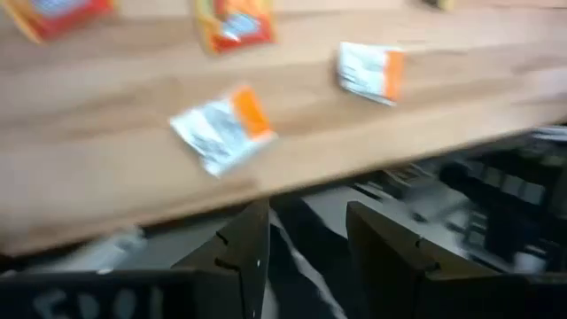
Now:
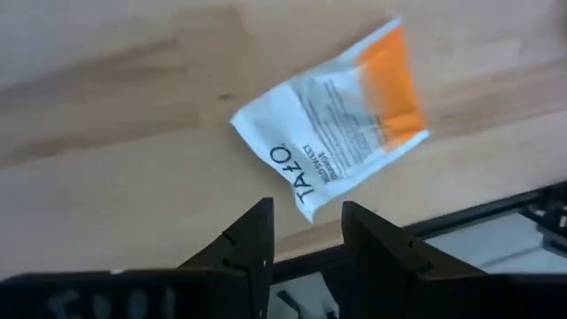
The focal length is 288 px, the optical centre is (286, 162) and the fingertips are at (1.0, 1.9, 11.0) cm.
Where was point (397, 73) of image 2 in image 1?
[251, 105]
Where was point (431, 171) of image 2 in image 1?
[285, 156]
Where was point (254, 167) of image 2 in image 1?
[182, 149]
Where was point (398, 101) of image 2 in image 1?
[254, 118]
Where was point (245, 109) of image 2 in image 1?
[178, 119]
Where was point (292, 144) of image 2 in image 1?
[202, 137]
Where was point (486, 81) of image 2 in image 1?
[301, 108]
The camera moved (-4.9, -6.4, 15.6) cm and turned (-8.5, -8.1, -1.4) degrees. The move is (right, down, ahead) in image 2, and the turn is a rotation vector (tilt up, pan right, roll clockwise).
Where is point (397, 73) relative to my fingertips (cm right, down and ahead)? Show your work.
Same point in image 1: (251, 105)
Lens distortion: small
With the camera's turn undone = (251, 105) rotated by (8.5, 8.1, 1.4) degrees = (293, 59)
Disparity in x = 293 − 397 = -104 px
Pixels from centre = 293 − 286 = 7 px
Depth = (focal length × move right − pixels from centre × move ahead) / disparity = (288 × (-4.9) − 7 × 15.6) / (-104) = (-1411.2 − 109.2) / (-104) = -1520.4 / (-104) = 14.6 cm
Right of the camera = (x − centre x) × depth / focal length = (397 − 286) × 14.6 / 288 = 5.6 cm
Down from the camera = (y − centre y) × depth / focal length = (73 − 162) × 14.6 / 288 = -4.5 cm
Offset = (right, down, depth) − fingertips = (5.6, -4.5, 14.6) − (1.0, 1.9, 11.0) = (4.6, -6.4, 3.6) cm
Would the fingertips close on that exact spot? no
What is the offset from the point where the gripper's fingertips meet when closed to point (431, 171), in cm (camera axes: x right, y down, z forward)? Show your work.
Same point in image 1: (285, 156)
Lens distortion: small
With the camera's turn undone = (285, 156) rotated by (8.5, 8.1, 1.4) degrees = (327, 113)
Disparity in x = 327 − 431 = -104 px
Pixels from centre = 327 − 286 = 41 px
Depth = (focal length × move right − pixels from centre × move ahead) / disparity = (288 × (-4.9) − 41 × 15.6) / (-104) = (-1411.2 − 639.6) / (-104) = -2050.8 / (-104) = 19.7 cm
Right of the camera = (x − centre x) × depth / focal length = (431 − 286) × 19.7 / 288 = 9.9 cm
Down from the camera = (y − centre y) × depth / focal length = (171 − 162) × 19.7 / 288 = 0.6 cm
Offset = (right, down, depth) − fingertips = (9.9, 0.6, 19.7) − (1.0, 1.9, 11.0) = (8.9, -1.3, 8.7) cm
Would the fingertips close on that exact spot? no
